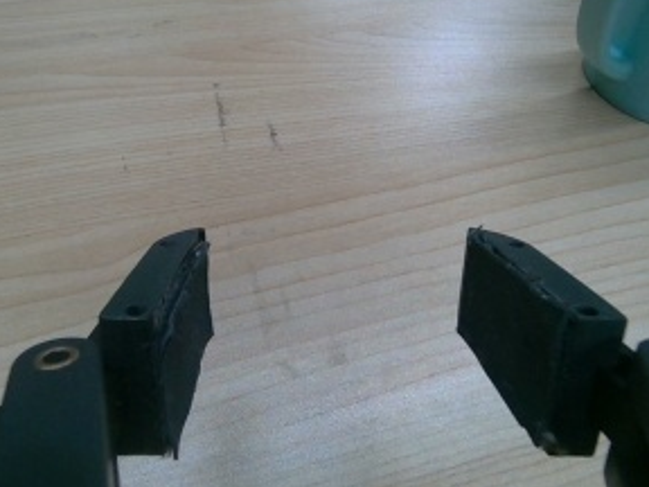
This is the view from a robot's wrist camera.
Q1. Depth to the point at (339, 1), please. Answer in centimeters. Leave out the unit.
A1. 27

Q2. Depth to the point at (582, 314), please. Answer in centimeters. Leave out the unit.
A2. 8

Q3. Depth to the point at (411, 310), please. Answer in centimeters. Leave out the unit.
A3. 17

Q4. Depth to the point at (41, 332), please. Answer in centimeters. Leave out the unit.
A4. 15

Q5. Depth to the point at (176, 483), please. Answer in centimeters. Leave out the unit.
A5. 13

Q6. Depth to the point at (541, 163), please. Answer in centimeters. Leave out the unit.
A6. 21

